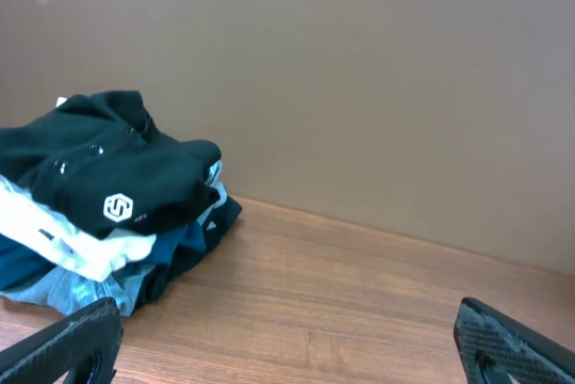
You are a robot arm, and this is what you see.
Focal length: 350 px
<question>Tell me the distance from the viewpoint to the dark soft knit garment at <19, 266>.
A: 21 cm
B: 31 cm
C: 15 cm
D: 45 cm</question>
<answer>B</answer>
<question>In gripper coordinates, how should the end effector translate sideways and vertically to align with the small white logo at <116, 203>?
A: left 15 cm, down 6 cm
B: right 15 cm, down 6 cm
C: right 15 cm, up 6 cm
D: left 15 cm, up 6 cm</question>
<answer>A</answer>
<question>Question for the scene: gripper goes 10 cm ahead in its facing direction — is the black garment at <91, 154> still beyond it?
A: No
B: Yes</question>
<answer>B</answer>
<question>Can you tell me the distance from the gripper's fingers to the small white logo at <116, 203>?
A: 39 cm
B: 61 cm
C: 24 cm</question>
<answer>C</answer>
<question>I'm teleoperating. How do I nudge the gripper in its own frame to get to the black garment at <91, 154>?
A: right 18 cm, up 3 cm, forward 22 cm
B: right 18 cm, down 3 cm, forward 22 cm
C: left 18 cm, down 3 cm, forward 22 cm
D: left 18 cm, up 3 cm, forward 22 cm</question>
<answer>C</answer>
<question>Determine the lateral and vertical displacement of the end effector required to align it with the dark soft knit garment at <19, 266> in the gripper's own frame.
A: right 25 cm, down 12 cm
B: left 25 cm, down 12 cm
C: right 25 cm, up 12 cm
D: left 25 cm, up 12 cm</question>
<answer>B</answer>
